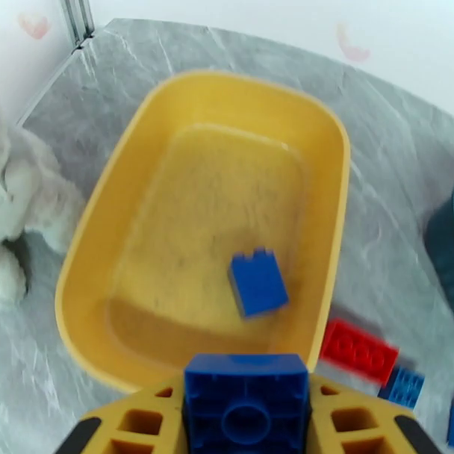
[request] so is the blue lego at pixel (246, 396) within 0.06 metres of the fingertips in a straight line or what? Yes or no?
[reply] Yes
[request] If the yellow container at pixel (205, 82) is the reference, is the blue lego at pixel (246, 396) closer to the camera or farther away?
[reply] closer
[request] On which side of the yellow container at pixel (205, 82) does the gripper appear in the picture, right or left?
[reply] right
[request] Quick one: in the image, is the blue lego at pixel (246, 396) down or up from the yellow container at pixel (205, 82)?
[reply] down
